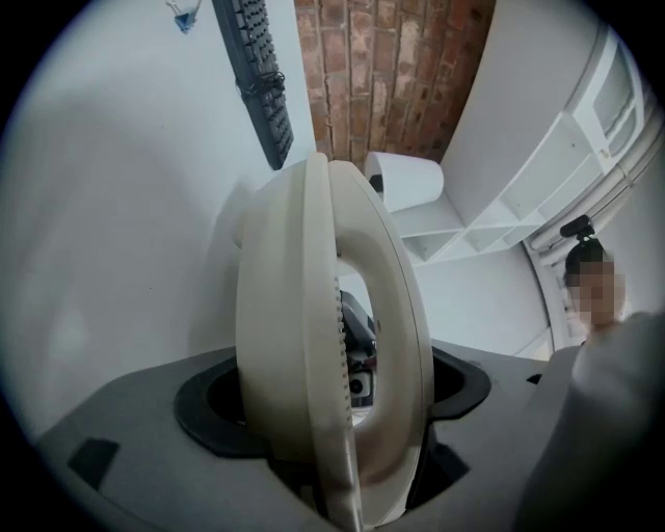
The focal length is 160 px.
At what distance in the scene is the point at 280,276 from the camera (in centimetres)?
6.3

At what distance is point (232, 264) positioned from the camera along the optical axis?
5.71 inches

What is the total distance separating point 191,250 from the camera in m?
0.09

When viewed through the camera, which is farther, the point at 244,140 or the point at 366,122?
the point at 366,122

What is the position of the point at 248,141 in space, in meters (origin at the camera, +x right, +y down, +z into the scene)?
(-0.119, -0.171, 0.166)

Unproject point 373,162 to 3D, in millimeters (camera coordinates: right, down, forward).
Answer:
(88, -245, 326)

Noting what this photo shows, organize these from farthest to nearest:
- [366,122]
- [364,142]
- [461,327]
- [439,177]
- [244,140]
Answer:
[461,327] > [364,142] > [366,122] > [439,177] > [244,140]

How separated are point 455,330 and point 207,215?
48.83 inches

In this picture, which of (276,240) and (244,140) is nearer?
(276,240)

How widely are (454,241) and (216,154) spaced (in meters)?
0.66

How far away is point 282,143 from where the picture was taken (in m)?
0.22

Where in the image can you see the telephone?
(313, 344)

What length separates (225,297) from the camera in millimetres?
131

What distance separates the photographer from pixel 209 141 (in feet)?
0.32

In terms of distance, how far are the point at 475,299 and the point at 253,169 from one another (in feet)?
4.45

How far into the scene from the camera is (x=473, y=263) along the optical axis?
3.190ft

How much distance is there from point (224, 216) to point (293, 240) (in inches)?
4.67

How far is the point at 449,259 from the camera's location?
684 millimetres
